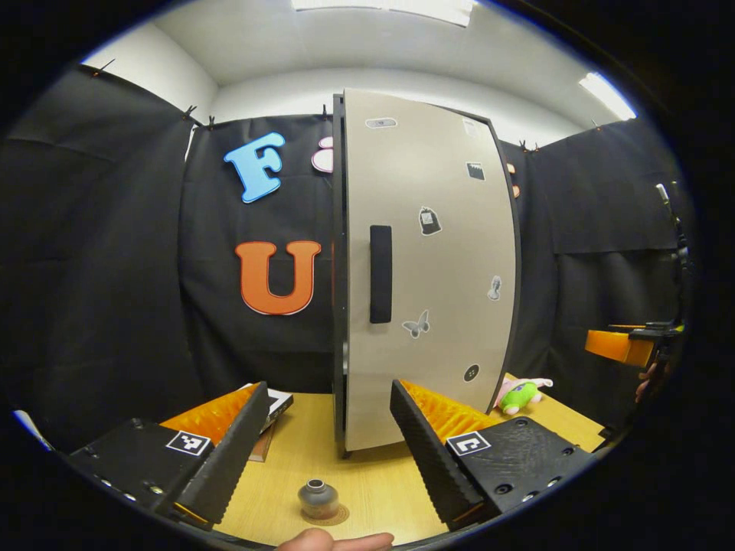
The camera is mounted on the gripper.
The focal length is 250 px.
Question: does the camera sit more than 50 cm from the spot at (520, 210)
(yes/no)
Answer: Yes.

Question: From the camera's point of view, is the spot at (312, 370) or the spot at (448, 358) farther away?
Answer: Comparing the spot at (312, 370) and the spot at (448, 358), the more distant object is the spot at (312, 370).

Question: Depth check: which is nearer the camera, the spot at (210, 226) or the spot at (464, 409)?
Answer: Of the spot at (210, 226) and the spot at (464, 409), nearest the camera position is the spot at (464, 409).

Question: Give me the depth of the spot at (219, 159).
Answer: The z-distance from the camera to the spot at (219, 159) is 78.5 cm.

